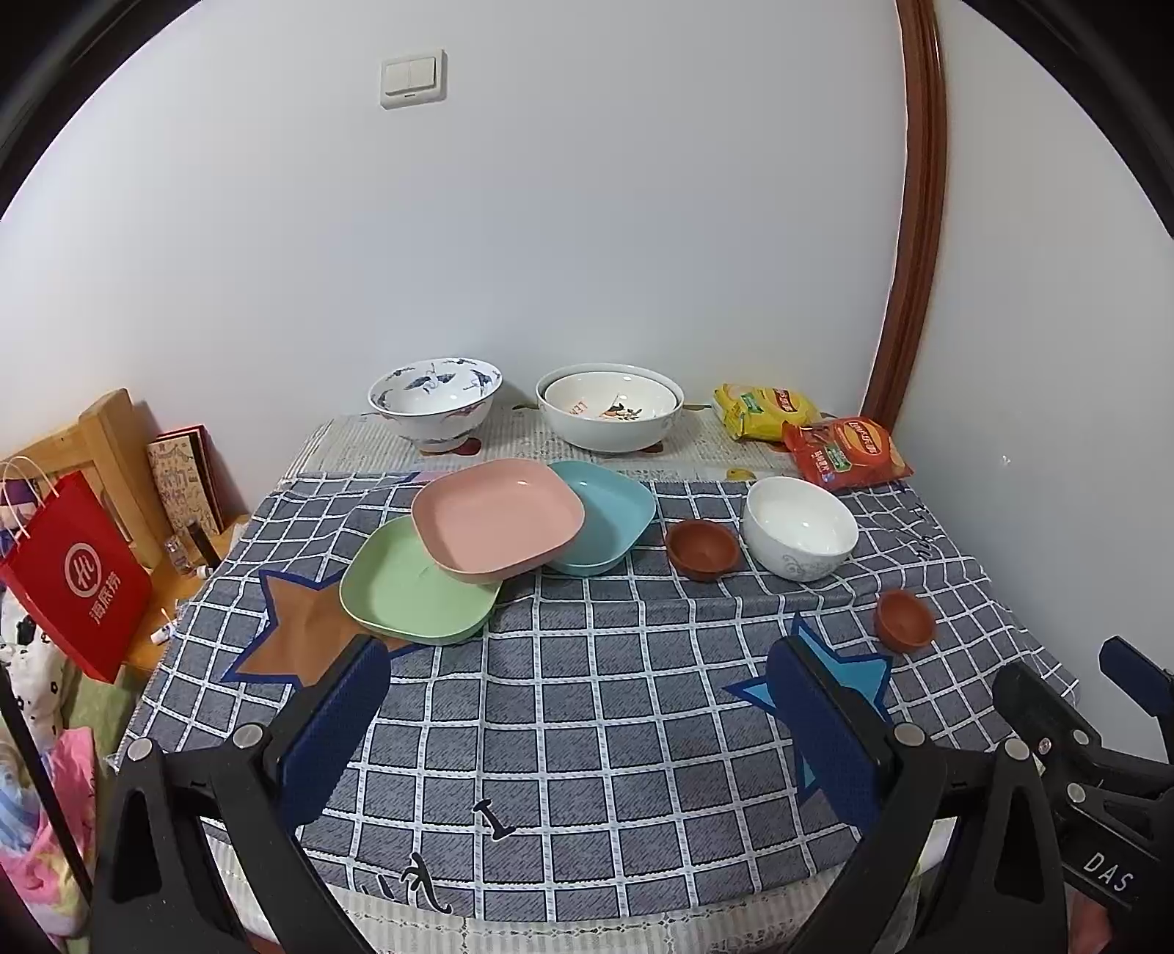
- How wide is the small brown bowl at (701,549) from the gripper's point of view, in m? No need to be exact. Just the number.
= 0.07
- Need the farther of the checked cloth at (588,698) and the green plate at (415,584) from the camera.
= green plate
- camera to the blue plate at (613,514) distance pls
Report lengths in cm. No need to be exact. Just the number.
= 47
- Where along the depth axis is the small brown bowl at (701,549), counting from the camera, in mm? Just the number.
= 426
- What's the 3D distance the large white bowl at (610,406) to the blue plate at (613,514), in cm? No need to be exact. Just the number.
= 24
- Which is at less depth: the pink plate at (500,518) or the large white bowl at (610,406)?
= pink plate
